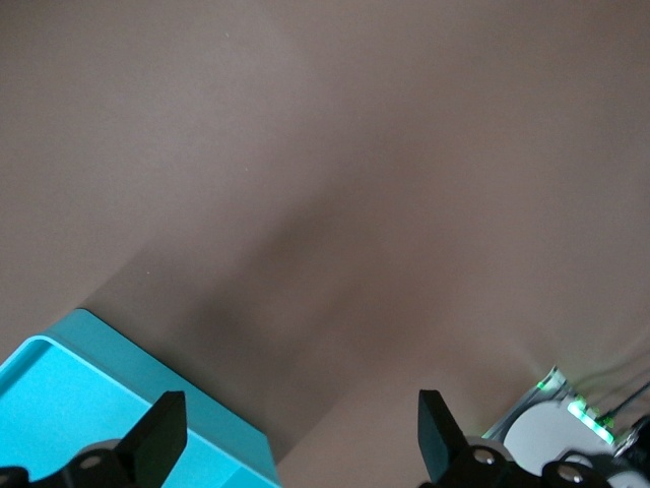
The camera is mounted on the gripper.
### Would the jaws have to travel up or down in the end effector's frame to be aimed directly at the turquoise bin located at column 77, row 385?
down

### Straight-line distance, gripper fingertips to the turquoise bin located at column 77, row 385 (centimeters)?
roughly 42.9 cm

